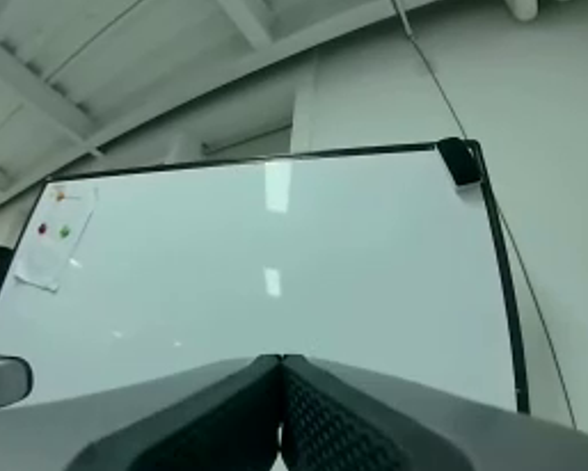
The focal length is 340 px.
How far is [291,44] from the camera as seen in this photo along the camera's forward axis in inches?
60.63

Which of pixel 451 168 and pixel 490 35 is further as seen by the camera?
pixel 490 35

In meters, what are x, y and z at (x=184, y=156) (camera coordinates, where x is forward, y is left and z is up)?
(1.976, 0.665, 0.466)

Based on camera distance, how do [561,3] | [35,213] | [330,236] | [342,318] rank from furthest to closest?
1. [561,3]
2. [35,213]
3. [330,236]
4. [342,318]

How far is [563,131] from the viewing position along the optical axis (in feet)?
2.938

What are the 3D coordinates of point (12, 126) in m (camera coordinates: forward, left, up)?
(2.552, 2.638, 0.929)

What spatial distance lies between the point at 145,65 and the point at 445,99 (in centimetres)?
182.9

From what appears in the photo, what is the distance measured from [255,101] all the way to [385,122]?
82.7 centimetres

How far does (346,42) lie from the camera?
161.3cm

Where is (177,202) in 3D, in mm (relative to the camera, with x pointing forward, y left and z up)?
(786, 276, 74)

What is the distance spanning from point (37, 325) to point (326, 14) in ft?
5.461

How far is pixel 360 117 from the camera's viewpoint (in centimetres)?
133.3

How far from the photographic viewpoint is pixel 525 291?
2.646 feet

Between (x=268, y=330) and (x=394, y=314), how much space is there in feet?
0.717

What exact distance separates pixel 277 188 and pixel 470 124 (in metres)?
0.777

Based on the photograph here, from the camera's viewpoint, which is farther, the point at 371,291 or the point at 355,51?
the point at 355,51

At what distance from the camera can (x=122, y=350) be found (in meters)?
0.655

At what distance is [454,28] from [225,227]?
137.6cm

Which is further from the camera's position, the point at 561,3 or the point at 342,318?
the point at 561,3

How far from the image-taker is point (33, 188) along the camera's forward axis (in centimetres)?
330.4

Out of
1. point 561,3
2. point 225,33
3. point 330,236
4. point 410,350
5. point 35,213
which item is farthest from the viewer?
point 225,33

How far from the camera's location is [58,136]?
2636 mm

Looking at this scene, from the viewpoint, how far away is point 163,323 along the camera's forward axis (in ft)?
2.170
